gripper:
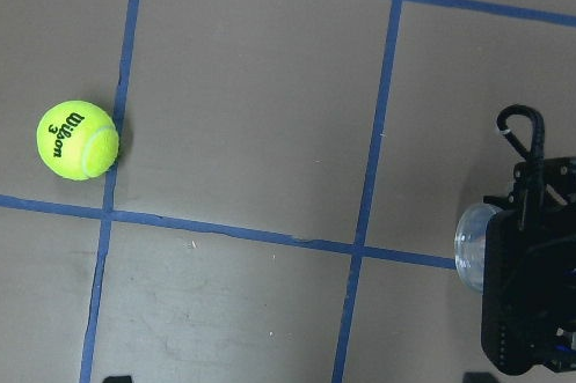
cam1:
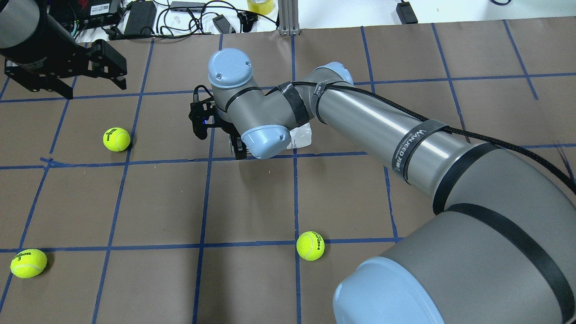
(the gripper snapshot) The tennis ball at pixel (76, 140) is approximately 7 cm in width.
